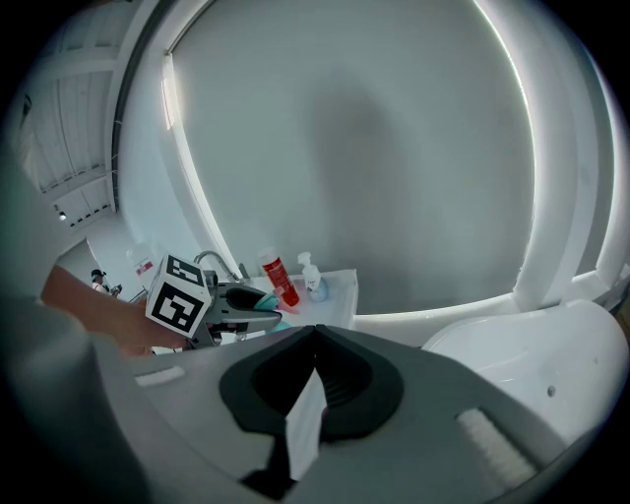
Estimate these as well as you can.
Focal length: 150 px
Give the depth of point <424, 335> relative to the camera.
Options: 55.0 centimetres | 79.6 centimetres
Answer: 55.0 centimetres
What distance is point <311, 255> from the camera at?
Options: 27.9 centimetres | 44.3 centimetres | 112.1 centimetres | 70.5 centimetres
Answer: 70.5 centimetres
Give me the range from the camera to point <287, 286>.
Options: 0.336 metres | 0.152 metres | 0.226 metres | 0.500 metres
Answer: 0.500 metres
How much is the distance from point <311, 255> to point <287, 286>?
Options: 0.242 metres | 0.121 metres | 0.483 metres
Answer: 0.242 metres
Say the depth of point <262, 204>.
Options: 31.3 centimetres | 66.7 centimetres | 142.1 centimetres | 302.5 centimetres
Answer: 66.7 centimetres
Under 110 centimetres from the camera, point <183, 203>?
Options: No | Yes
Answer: Yes
